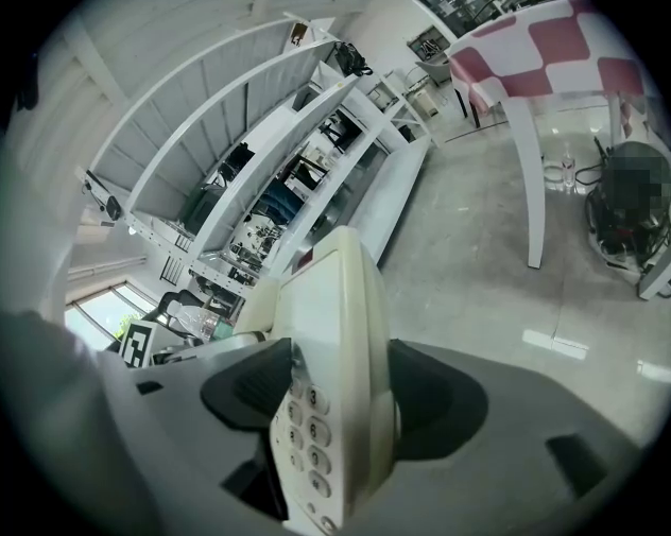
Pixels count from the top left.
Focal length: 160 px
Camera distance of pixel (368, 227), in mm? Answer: 1212 mm
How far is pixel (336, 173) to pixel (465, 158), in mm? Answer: 1084 mm
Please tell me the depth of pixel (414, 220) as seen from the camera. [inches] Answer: 43.4 in
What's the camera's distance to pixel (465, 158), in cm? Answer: 91.3 cm
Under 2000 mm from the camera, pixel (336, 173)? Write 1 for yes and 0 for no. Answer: 1
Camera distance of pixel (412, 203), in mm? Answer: 1209 mm
